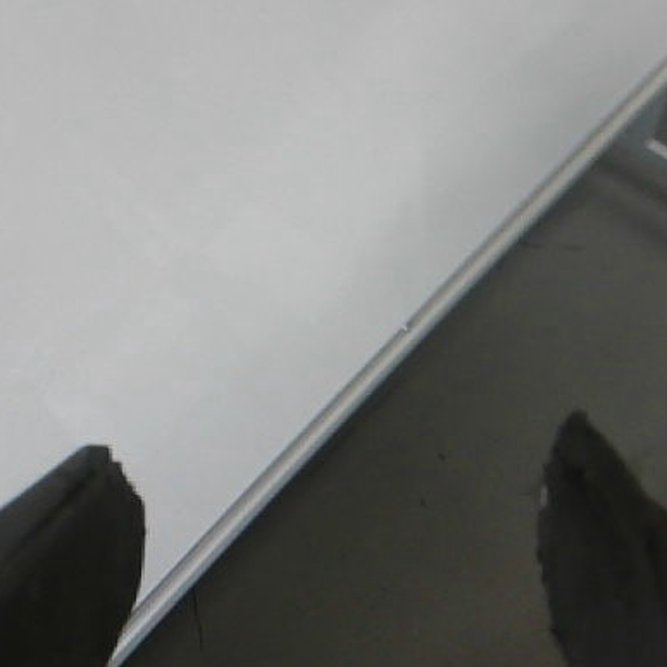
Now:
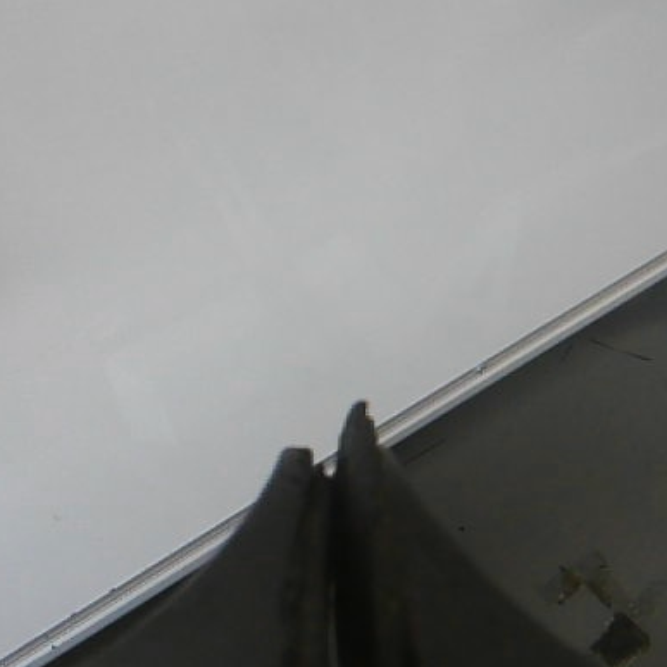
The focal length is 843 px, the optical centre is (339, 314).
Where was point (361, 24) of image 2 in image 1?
[190, 12]
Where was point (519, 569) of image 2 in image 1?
[506, 482]
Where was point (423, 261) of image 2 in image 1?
[324, 236]
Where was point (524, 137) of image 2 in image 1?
[394, 83]
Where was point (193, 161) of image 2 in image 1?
[50, 202]
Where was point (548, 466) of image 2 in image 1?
[510, 375]
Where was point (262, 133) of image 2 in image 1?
[117, 153]
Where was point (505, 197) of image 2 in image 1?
[391, 149]
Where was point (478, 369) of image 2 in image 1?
[409, 326]
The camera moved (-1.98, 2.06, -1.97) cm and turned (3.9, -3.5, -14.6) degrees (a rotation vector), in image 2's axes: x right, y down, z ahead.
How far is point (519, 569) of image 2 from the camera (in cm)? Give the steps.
Same point in image 1: (506, 482)
Lens distortion: small
Corrected for the turn = (506, 482) rotated by (-3.9, 3.5, 14.6) degrees = (506, 589)
Disparity in y = 589 - 569 = 20 px
Pixels from centre = 589 - 314 = 275 px
Depth = (focal length · move down - pixels from centre · move ahead) / disparity = (843 · 2.06 - 275 · (-1.97)) / 20 = (1736.58 - (-541.75)) / 20 = 2278.33 / 20 = 113.9 cm
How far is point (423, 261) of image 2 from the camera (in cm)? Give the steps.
Same point in image 1: (324, 236)
Lens distortion: small
Corrected for the turn = (324, 236) rotated by (-3.9, 3.5, 14.6) degrees = (388, 298)
Disparity in y = 298 - 261 = 37 px
Pixels from centre = 298 - 314 = -16 px
Depth = (focal length · move down - pixels from centre · move ahead) / disparity = (843 · 2.06 - (-16) · (-1.97)) / 37 = (1736.58 - 31.52) / 37 = 1705.06 / 37 = 46.1 cm
